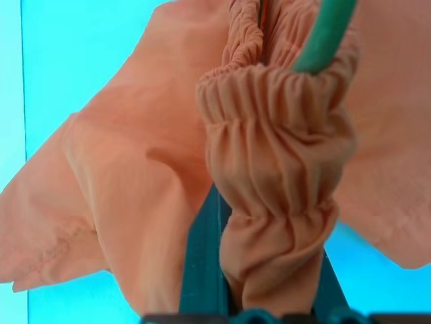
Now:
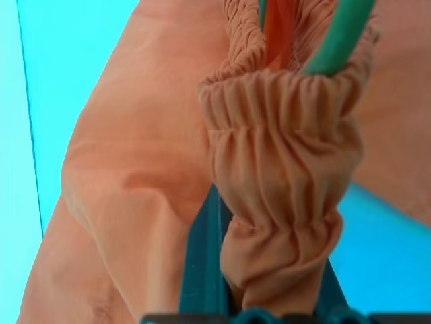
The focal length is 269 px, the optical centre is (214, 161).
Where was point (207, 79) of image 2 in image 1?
moved
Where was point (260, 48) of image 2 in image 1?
moved
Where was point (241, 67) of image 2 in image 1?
moved
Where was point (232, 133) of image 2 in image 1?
moved
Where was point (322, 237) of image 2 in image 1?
on the gripper
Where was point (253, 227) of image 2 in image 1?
moved
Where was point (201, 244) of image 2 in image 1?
on the gripper
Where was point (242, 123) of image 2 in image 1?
moved
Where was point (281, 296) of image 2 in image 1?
on the gripper
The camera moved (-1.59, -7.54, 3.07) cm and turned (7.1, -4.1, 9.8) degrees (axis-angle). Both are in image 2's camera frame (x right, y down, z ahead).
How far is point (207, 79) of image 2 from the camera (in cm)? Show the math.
Same point in image 1: it moved, so can't triangulate
Estimated depth ≈ 7.1 cm
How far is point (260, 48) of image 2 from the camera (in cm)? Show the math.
Same point in image 1: it moved, so can't triangulate
Estimated depth ≈ 7.8 cm
